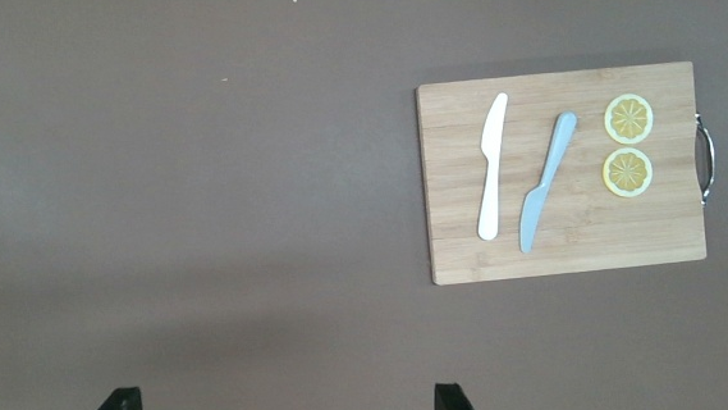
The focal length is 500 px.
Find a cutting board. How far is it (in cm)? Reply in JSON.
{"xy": [590, 229], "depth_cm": 58.4}
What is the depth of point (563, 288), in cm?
59.6
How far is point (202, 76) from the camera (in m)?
0.591
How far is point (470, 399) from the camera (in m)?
0.599
